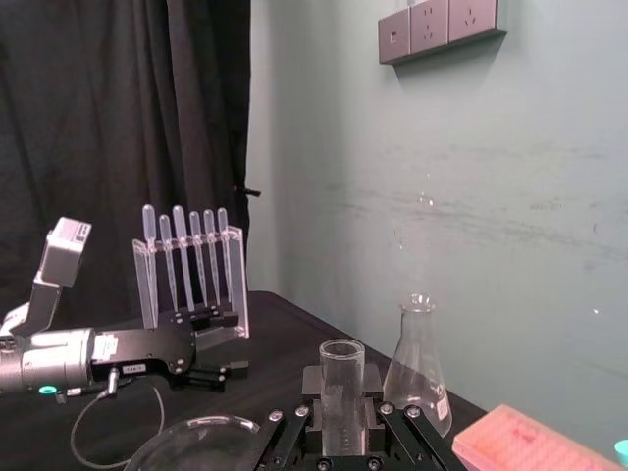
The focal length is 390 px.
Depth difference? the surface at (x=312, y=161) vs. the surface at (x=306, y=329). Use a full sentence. The range offset of the surface at (x=312, y=161) beyond the surface at (x=306, y=329) is 46.1 cm.
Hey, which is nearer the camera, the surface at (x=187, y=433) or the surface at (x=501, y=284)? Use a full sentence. In the depth comparison of the surface at (x=187, y=433) and the surface at (x=501, y=284), the closer one is the surface at (x=187, y=433).
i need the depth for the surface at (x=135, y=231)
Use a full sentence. Relative to the camera, the surface at (x=135, y=231) sits at a depth of 111.7 cm.
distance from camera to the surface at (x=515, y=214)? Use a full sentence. The surface at (x=515, y=214) lies at roughly 68.8 cm from the camera.
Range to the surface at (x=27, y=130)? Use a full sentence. The photo places the surface at (x=27, y=130) at a depth of 101.5 cm.
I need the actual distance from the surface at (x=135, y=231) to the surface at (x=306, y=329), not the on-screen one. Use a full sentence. In the real scene, the surface at (x=135, y=231) and the surface at (x=306, y=329) are separated by 68.3 cm, point to point.
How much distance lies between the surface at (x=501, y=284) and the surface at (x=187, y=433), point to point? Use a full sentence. Measured point to point, the surface at (x=501, y=284) and the surface at (x=187, y=433) are 63.2 cm apart.
